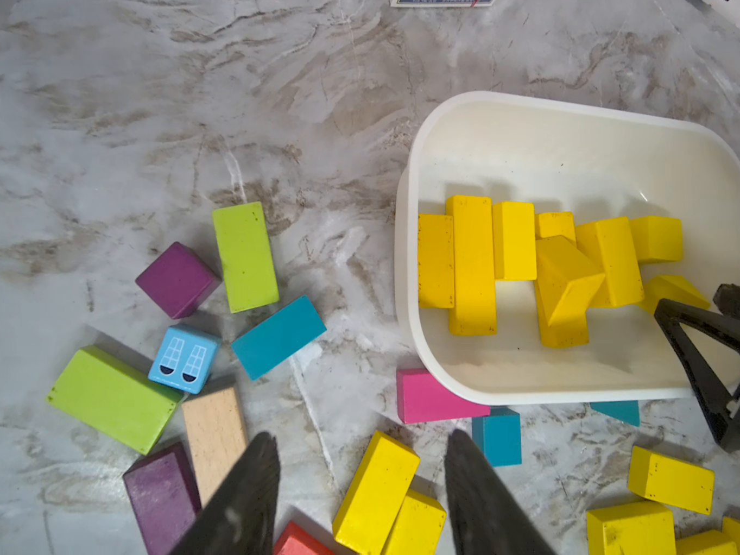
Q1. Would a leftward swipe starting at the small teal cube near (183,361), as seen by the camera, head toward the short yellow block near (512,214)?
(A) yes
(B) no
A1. (B) no

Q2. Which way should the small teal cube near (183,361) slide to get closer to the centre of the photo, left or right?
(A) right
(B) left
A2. (A) right

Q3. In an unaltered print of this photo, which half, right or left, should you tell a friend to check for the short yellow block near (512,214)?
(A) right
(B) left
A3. (A) right

